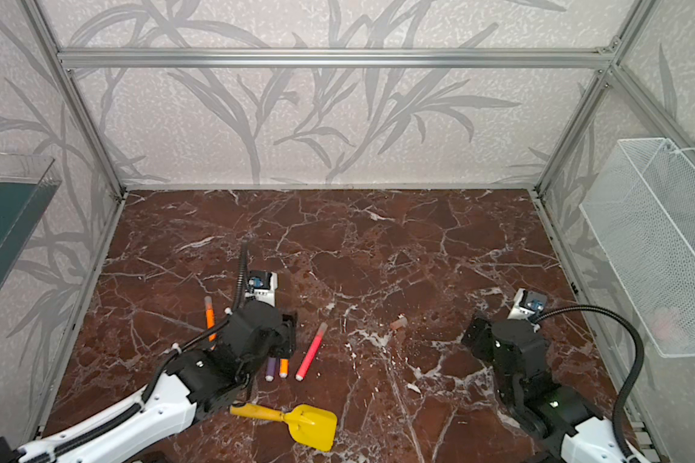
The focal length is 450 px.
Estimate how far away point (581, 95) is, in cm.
106.0
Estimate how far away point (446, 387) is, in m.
0.894
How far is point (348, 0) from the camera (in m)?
0.895
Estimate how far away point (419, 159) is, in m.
1.221
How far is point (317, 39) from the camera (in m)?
0.960
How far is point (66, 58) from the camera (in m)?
0.960
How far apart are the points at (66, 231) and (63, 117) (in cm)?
26.3
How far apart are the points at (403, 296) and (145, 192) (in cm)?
75.2
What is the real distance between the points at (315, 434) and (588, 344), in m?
0.608
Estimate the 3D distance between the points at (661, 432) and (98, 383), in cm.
111.4
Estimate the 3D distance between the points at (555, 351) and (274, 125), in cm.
82.2
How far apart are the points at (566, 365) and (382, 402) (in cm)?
39.2
